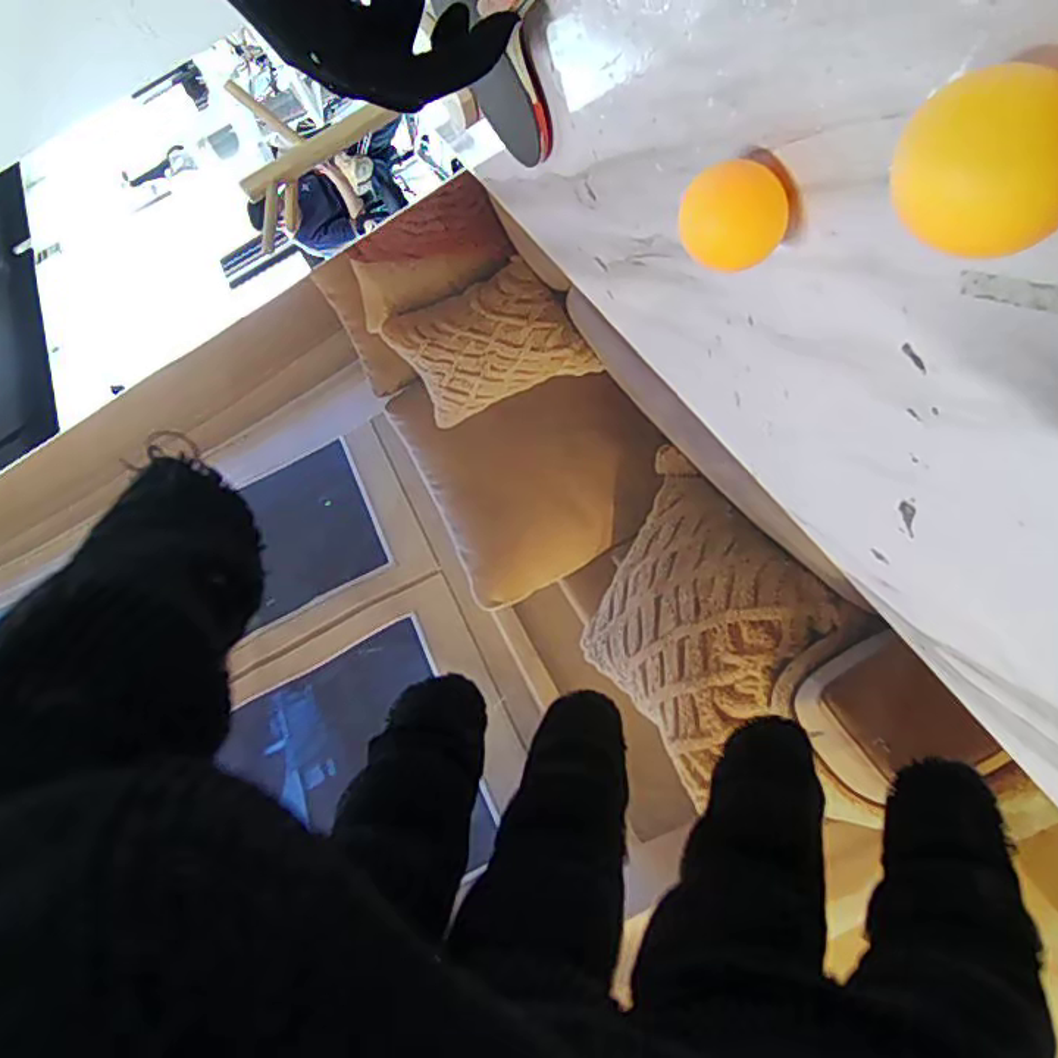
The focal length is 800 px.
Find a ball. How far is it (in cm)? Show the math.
Pixel: (1001, 141)
Edges: (997, 66), (997, 256)
Size in the image = 256 - 66 = 190 px
Physical size ≈ 3.8 cm
Depth = focal length × physical size / size in the image = 800 × 3.8 / 190 = 16.0 cm
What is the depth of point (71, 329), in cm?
445.0
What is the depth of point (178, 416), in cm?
98.4
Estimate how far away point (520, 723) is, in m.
0.58
